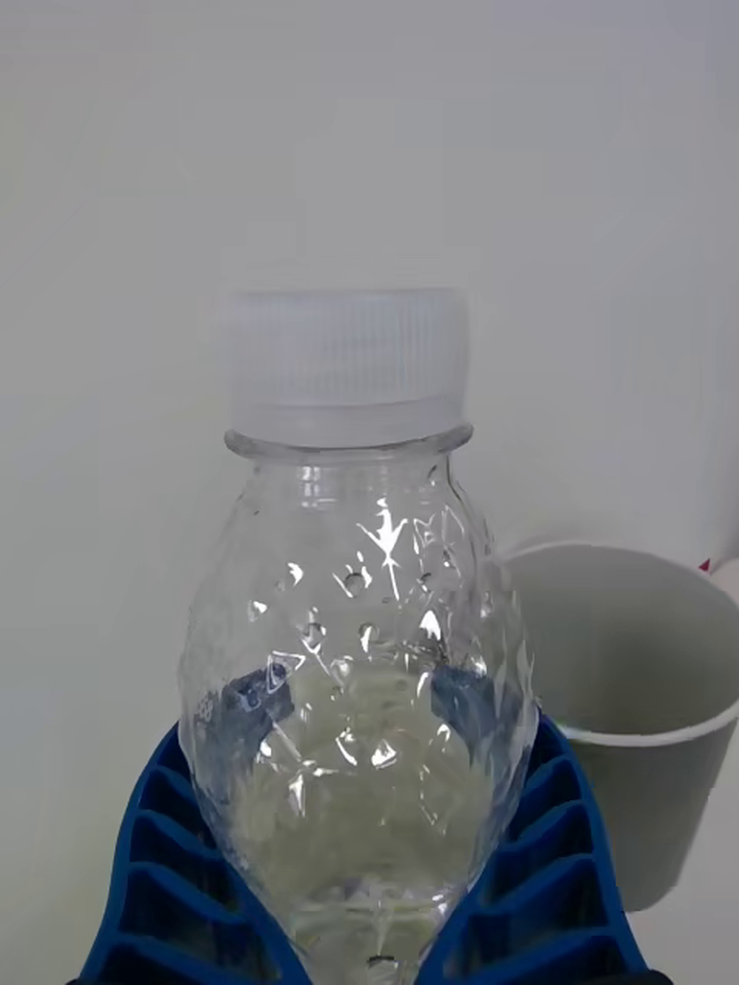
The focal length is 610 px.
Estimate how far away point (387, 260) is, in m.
0.37
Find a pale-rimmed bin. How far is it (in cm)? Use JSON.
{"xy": [633, 677], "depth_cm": 51.0}
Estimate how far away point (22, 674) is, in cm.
29.5
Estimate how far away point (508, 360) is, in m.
0.45
